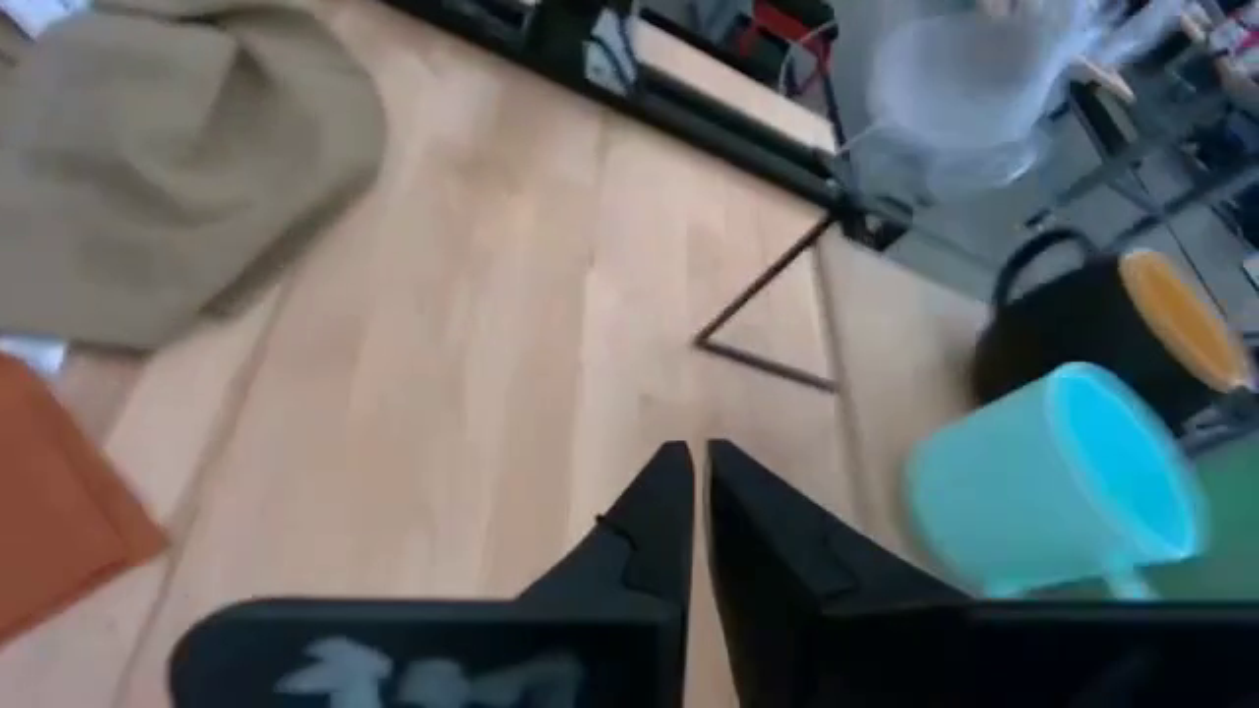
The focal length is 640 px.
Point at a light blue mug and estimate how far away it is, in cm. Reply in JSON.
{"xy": [1051, 484], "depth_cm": 25.1}
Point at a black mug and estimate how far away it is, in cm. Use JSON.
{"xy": [1116, 315], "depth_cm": 32.6}
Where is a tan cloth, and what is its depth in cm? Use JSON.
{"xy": [193, 117], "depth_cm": 36.5}
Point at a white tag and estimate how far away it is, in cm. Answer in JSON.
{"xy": [42, 351], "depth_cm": 29.8}
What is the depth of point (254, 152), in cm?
38.7
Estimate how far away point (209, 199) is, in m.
0.351
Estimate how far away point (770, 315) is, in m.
0.577
